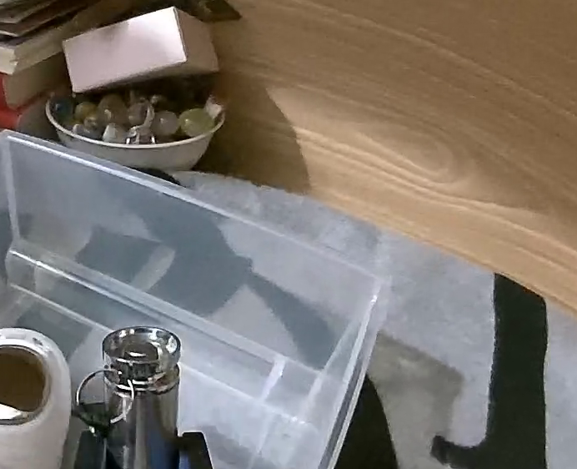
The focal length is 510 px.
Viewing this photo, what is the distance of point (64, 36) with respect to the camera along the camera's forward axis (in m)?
0.27

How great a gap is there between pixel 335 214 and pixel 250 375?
0.14 m

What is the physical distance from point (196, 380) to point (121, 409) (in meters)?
0.11

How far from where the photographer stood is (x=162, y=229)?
18.8 cm

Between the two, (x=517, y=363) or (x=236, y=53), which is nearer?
(x=517, y=363)

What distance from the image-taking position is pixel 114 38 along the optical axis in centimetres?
26.0

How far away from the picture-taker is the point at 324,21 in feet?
1.00

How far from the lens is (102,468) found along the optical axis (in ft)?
0.29

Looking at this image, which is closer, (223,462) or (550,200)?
(223,462)

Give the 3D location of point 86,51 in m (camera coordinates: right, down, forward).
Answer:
(-0.107, -0.108, 0.265)

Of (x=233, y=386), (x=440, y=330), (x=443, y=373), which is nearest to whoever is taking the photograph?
(x=233, y=386)

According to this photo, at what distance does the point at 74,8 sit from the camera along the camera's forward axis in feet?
0.87

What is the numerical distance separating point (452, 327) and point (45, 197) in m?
0.22

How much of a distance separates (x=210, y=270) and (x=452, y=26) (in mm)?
215

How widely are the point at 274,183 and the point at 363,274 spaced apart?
0.679 ft

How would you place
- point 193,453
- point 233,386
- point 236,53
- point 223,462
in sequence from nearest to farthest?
point 193,453, point 223,462, point 233,386, point 236,53

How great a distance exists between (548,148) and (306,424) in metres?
0.24

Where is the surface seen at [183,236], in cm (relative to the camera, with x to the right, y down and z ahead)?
(-3.8, 0.1, 18.7)

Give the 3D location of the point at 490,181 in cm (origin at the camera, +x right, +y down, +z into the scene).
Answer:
(13.8, -3.9, 33.0)

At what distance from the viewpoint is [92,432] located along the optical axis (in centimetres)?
10.1

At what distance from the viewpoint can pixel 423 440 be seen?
0.22 m

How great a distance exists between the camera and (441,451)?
214mm

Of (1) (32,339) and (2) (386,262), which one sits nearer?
(1) (32,339)
